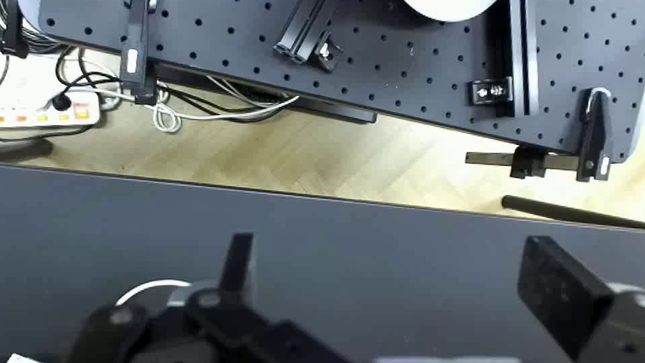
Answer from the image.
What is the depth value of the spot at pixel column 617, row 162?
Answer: 24 inches
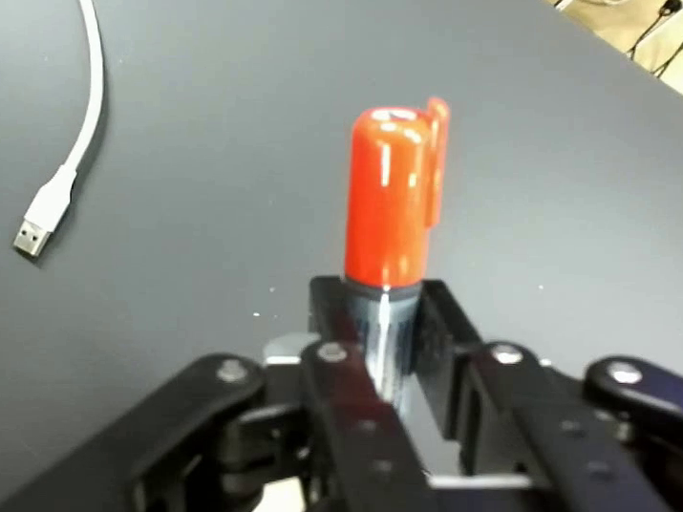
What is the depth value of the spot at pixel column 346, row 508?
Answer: 3 inches
